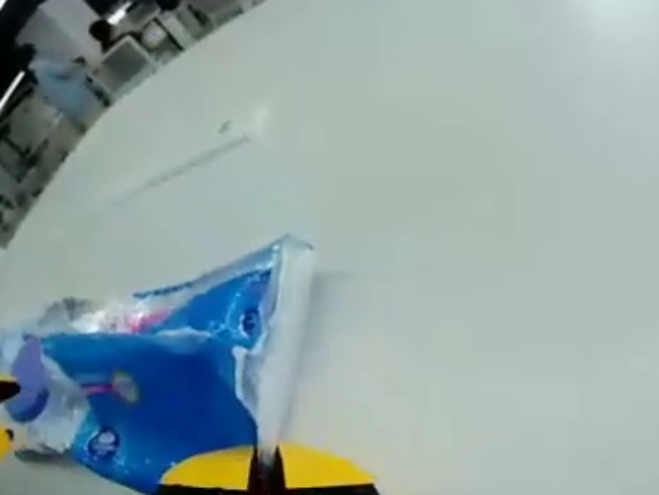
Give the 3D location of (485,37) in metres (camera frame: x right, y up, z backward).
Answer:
(0.109, 0.138, -0.219)

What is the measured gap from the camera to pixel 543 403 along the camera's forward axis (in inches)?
3.62

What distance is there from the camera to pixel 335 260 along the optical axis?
164 mm

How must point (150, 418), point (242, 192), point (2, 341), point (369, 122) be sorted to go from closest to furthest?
point (150, 418)
point (369, 122)
point (242, 192)
point (2, 341)

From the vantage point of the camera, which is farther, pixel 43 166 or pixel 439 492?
pixel 43 166

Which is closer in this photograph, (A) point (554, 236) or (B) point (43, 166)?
(A) point (554, 236)

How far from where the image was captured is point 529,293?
115mm

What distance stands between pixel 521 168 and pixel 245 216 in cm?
14.8

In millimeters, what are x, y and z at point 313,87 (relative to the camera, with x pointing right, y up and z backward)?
(-8, 124, -285)

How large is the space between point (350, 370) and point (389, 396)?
0.018m

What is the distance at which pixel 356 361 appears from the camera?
130mm

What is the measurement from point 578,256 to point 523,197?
34mm

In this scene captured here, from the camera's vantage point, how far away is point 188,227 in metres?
0.245

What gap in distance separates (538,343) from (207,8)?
2.939 metres

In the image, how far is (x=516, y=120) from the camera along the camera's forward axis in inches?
6.39

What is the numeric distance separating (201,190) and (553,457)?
0.261 m

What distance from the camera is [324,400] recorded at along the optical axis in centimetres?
12.5

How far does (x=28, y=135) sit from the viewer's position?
3621 millimetres

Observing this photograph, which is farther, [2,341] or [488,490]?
[2,341]

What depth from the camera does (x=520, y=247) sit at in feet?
0.413

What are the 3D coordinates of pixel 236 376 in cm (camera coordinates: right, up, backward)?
(-2.7, -3.9, -11.0)

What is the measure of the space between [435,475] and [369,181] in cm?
13.3

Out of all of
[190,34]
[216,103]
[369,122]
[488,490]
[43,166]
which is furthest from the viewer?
[43,166]
